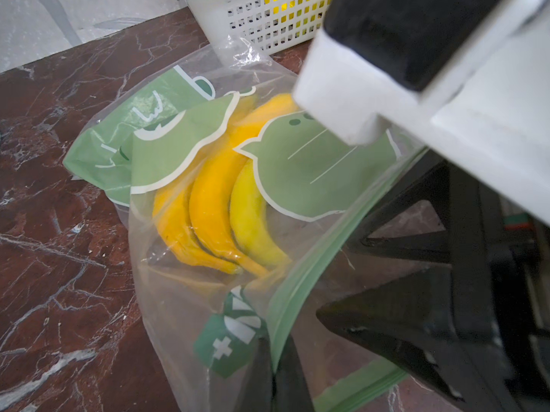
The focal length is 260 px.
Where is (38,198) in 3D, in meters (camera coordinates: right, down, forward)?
(-0.256, -0.008, 0.278)

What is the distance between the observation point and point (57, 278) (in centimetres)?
23.0

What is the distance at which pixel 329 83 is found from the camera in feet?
0.213

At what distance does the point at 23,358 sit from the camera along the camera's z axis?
0.201 meters

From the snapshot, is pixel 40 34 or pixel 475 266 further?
pixel 40 34

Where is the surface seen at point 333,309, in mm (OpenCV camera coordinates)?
(28, 47, 125)

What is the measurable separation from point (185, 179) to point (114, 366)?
0.138 meters

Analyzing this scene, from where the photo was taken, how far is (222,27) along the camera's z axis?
0.917 ft

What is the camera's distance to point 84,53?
0.418 m

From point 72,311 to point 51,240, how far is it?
8.0cm

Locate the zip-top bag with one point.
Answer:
(180,310)

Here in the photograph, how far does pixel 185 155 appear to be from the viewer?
18.7 cm

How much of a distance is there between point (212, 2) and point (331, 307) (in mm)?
282

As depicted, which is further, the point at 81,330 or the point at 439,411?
the point at 81,330

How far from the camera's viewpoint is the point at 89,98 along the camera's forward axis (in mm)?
355

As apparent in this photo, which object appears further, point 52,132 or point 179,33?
point 179,33

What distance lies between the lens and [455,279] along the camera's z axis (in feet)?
0.248

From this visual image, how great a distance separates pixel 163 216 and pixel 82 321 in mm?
107
